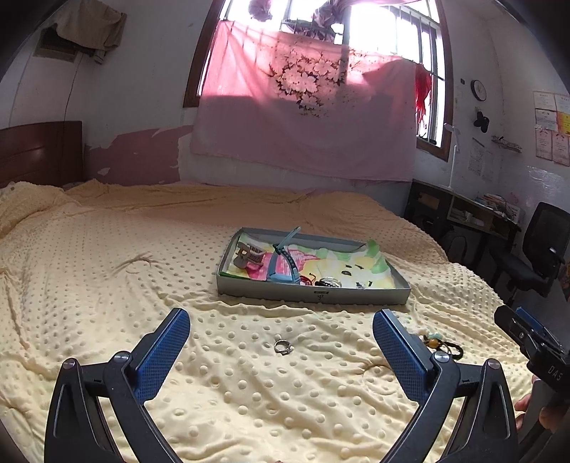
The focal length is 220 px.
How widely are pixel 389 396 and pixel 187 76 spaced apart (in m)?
1.55

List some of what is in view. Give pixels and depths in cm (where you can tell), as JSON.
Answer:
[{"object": "blue watch", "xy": [283, 263]}, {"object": "dotted yellow bedspread", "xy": [107, 285], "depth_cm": 28.4}, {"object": "silver ring", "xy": [283, 346]}, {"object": "grey tray", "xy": [313, 294], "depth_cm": 33.6}]

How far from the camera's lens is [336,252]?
0.56 metres

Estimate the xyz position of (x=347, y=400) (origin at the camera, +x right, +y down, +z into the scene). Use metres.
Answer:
(0.068, 0.157, 0.179)

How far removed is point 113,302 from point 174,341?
0.870 feet

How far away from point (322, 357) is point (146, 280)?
11.94 inches

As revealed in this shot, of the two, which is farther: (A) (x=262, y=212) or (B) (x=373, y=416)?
(A) (x=262, y=212)

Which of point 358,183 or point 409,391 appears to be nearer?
point 409,391

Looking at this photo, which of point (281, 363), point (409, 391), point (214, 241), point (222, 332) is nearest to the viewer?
point (409, 391)

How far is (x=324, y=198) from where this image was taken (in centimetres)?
105.6

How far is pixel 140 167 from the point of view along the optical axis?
1.12 m

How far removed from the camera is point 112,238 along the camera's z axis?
1.399ft

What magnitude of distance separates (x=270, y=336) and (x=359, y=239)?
1.793 ft

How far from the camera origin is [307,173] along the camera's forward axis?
1.18 meters

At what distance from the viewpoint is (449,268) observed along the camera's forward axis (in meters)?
0.48

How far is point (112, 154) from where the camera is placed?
41.49 inches

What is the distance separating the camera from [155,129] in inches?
40.61

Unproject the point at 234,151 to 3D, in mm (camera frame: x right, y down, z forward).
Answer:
(-265, -537, 1115)
